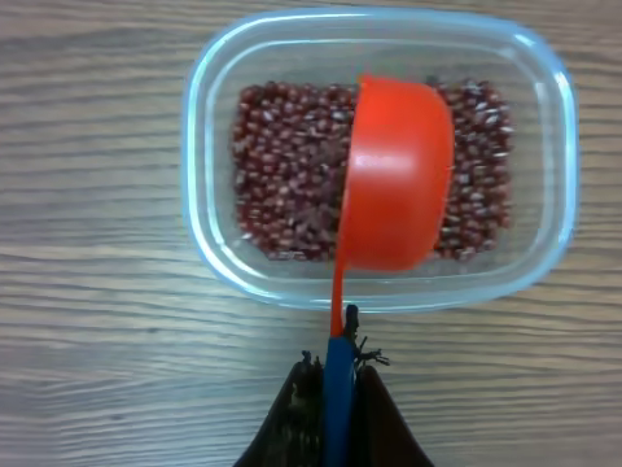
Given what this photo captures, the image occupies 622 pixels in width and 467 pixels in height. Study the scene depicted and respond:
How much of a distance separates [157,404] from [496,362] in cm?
19.3

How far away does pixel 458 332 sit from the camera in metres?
0.237

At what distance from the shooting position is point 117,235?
0.237 meters

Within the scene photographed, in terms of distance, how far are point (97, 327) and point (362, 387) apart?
8.01 inches

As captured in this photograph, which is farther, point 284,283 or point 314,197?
point 314,197

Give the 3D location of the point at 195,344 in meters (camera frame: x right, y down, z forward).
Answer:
(-0.063, 0.061, 0.238)

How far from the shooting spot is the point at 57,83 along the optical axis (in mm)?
236

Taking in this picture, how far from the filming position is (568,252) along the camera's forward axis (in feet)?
0.776

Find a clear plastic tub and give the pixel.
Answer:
[287, 169]

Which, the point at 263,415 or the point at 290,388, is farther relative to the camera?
the point at 263,415

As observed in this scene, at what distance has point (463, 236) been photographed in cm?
20.1

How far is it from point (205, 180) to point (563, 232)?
144 millimetres

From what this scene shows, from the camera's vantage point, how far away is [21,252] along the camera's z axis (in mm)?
237

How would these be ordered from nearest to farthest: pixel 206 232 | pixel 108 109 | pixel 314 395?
pixel 314 395 → pixel 206 232 → pixel 108 109

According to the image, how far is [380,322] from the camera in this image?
238 millimetres

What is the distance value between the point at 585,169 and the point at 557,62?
0.103 m

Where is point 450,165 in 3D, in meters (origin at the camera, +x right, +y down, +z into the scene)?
(0.039, -0.019, 0.115)

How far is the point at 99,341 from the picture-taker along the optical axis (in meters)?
0.238
